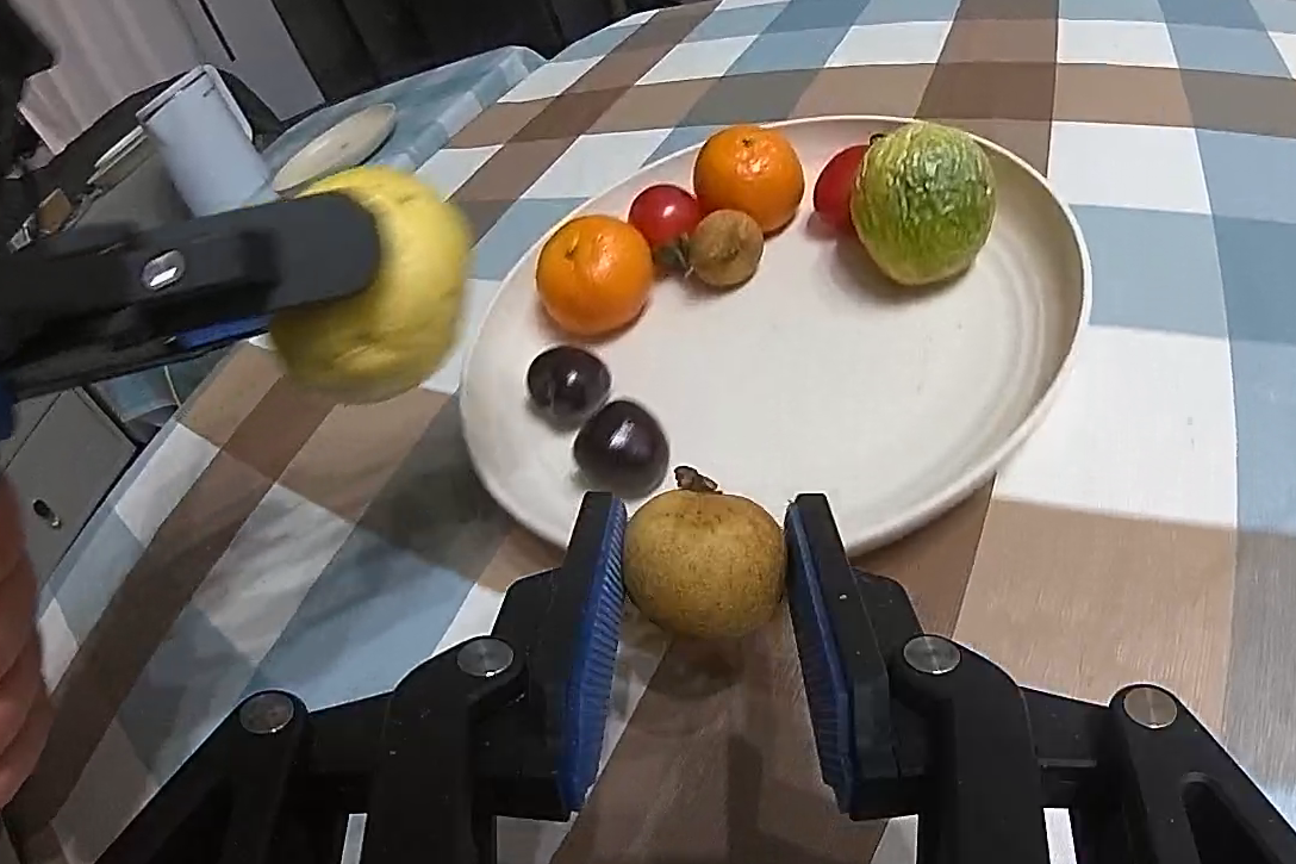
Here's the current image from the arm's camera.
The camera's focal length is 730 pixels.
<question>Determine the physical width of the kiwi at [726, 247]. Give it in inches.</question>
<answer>1.0 in.</answer>
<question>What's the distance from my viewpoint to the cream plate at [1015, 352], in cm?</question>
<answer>19.8 cm.</answer>
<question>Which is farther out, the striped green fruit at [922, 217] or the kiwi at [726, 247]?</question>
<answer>The kiwi.</answer>
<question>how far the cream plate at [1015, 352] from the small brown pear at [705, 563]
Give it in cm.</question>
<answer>12.8 cm.</answer>
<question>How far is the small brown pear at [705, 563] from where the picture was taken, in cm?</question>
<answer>11.2 cm.</answer>
